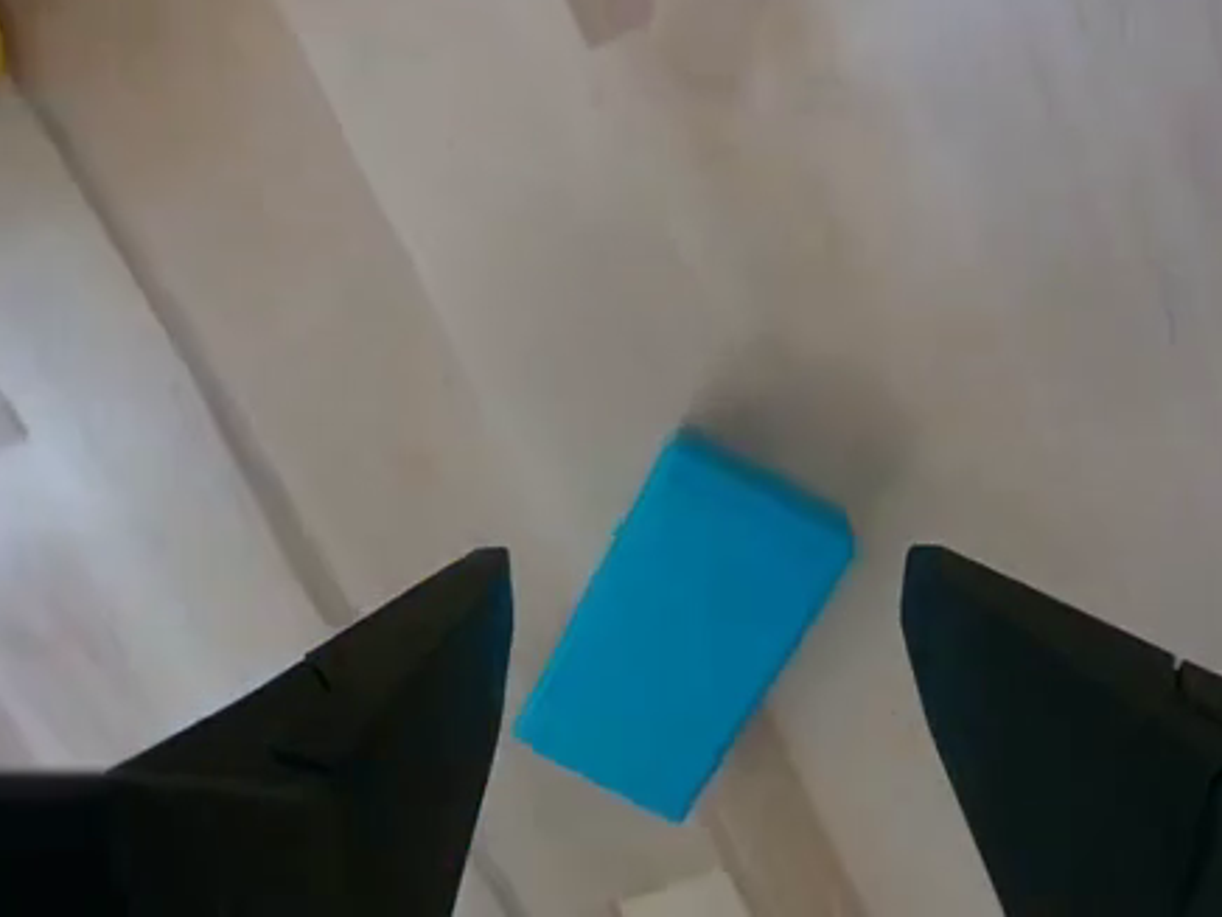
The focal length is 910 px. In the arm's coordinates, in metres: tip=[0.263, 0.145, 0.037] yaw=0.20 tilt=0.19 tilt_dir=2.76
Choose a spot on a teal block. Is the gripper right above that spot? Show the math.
Teal block: at (688, 621)
Where the gripper would land: (730, 494)
Error right in the image ≈ -0.005 m
Error up in the image ≈ -0.021 m
Image right, in the arm's axes = (cos(yaw), sin(yaw)) = (cos(0.20), sin(0.20)) = (0.980, 0.199)
Image up, in the arm's axes = (-sin(yaw), cos(yaw)) = (-0.199, 0.980)
Move = error right × image right + error up × image up = -0.005 × (0.980, 0.199) + (-0.021) × (-0.199, 0.980) = (-0.001, -0.022) m
Target = tip + move = (0.263, 0.145) + (-0.001, -0.022) = (0.262, 0.123) m
Distance to move = √((-0.001)² + (-0.022)²) = 0.022 m
Lined up (within 0.02 m)? 0.022 ≥ 0.02, so no
